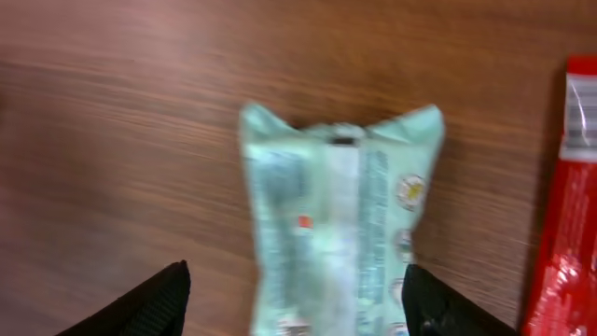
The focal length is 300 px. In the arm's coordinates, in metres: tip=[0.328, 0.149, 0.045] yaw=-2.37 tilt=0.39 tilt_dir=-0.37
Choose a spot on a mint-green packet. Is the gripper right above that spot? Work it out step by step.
Mint-green packet: pixel (336, 234)
Where the gripper would land: (307, 247)
Offset right in the image ≈ 0.012 m
Offset up in the image ≈ 0.007 m
Image right, in the arm's axes = (cos(yaw), sin(yaw)) = (cos(-2.37), sin(-2.37)) = (-0.717, -0.697)
Image up, in the arm's axes = (-sin(yaw), cos(yaw)) = (0.697, -0.717)
Move = offset right * image right + offset up * image up = 0.012 * (-0.717, -0.697) + 0.007 * (0.697, -0.717) = (-0.004, -0.013) m
Target = tip + move = (0.328, 0.149) + (-0.004, -0.013) = (0.324, 0.136) m
Length of the move = sqrt((-0.004)^2 + (-0.013)^2) = 0.014 m
Lined up (within 0.02 m)? 0.014 < 0.02, so yes
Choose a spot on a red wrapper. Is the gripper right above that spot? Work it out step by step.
Red wrapper: pixel (569, 215)
Where the gripper would land: (307, 247)
Offset right in the image ≈ 0.105 m
Offset up in the image ≈ 0.013 m
Image right, in the arm's axes = (cos(yaw), sin(yaw)) = (cos(-2.37), sin(-2.37)) = (-0.717, -0.697)
Image up, in the arm's axes = (-sin(yaw), cos(yaw)) = (0.697, -0.717)
Move = offset right * image right + offset up * image up = 0.105 * (-0.717, -0.697) + 0.013 * (0.697, -0.717) = (-0.066, -0.083) m
Target = tip + move = (0.328, 0.149) + (-0.066, -0.083) = (0.262, 0.066) m
Length of the move = sqrt((-0.066)^2 + (-0.083)^2) = 0.106 m
Lined up (within 0.02 m)? 0.106 >= 0.02, so no
